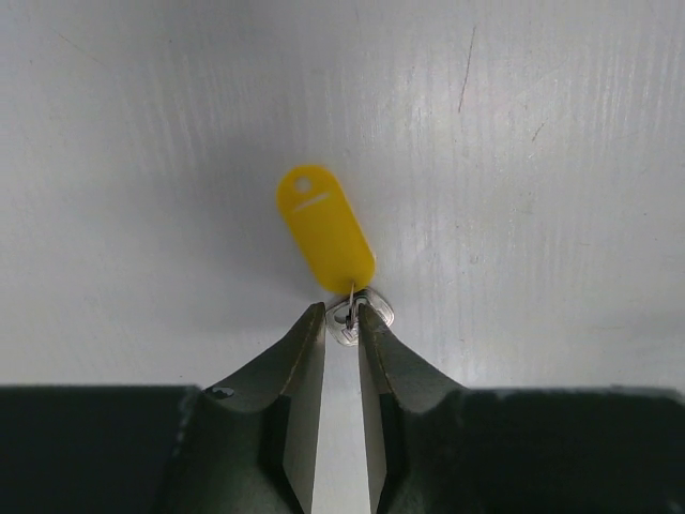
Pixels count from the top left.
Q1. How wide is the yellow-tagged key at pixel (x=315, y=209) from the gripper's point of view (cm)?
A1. Around 2.1 cm.

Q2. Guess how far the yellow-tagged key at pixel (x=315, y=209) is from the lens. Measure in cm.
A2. Around 13.9 cm.

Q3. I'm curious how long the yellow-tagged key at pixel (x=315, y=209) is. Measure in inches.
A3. Around 1.9 in.

